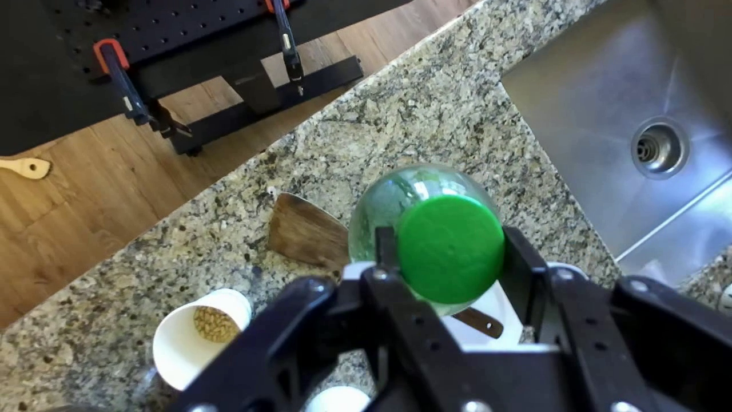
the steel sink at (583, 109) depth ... 73 centimetres
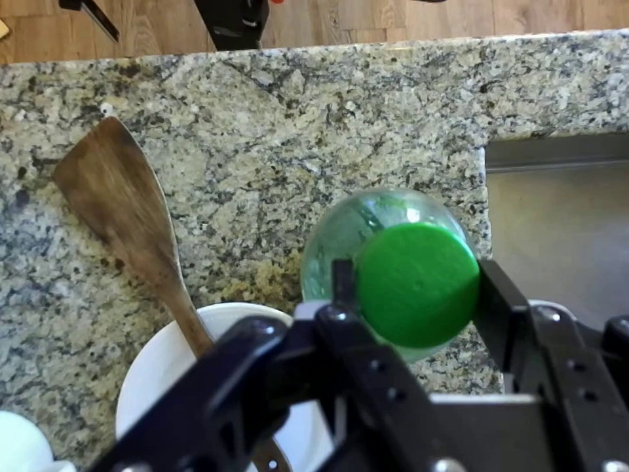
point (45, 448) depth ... 39 centimetres
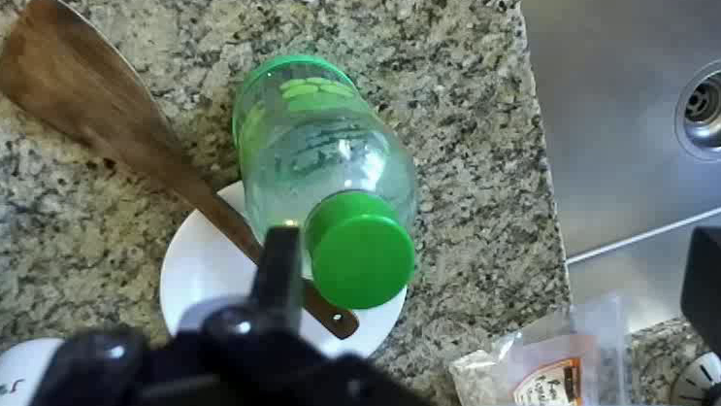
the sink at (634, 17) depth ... 71 centimetres
